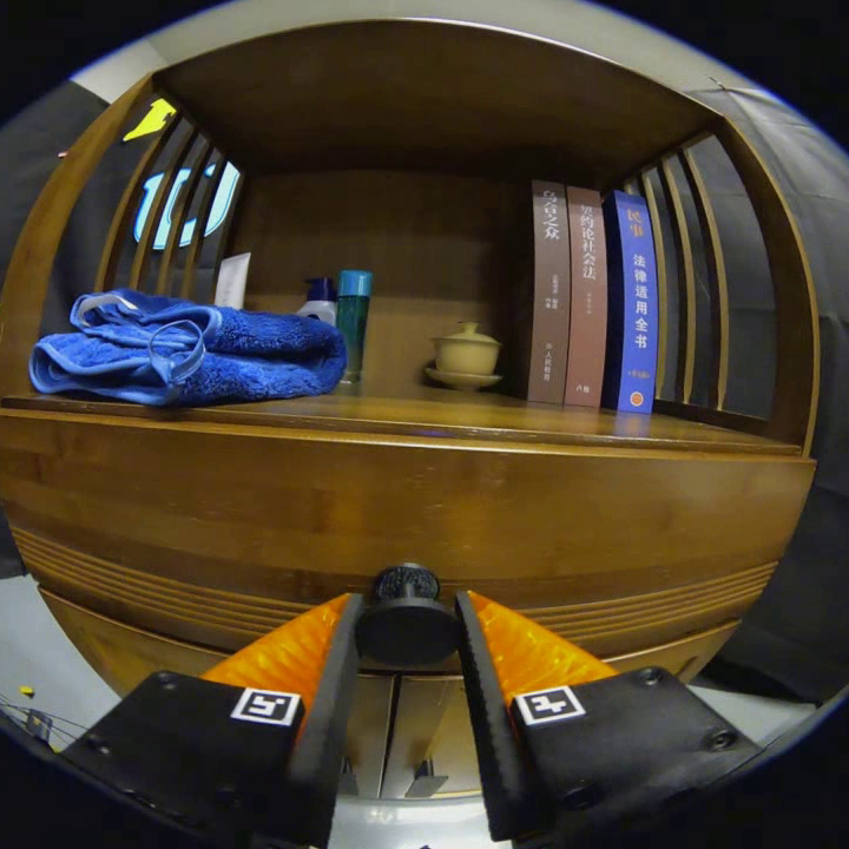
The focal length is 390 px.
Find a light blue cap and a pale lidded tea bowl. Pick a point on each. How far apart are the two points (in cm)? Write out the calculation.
Light blue cap: at (356, 283), depth ~ 37.0 cm
Pale lidded tea bowl: at (466, 350), depth ~ 38.2 cm
Gap in the image plane ~ 14.0 cm
Depth gap = 38.2 - 37.0 = 1.2 cm
Total distance = sqrt(gap in the image plane**2 + depth gap**2) = sqrt(14.0**2 + 1.2**2) = 14.1 cm
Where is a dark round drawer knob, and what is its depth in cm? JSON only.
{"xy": [406, 616], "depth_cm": 11.7}
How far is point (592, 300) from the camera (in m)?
0.310
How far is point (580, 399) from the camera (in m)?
0.331
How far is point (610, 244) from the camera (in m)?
0.300
